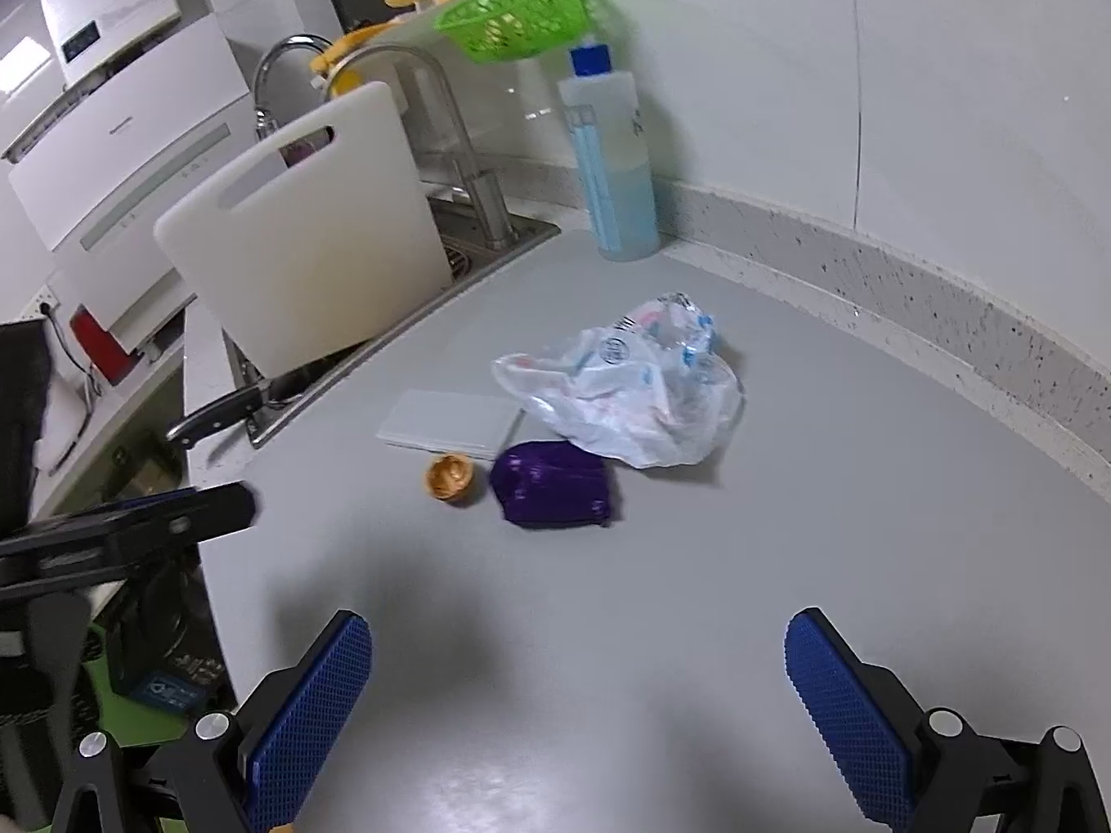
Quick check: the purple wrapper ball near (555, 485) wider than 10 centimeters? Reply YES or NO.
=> NO
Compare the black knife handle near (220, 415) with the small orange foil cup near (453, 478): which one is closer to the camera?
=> small orange foil cup
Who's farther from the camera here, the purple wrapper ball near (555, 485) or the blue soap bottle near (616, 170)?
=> blue soap bottle
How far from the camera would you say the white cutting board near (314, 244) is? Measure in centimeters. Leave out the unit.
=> 38.6
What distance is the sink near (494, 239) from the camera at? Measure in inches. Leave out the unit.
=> 20.6
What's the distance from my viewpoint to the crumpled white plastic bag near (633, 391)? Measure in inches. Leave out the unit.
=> 11.4
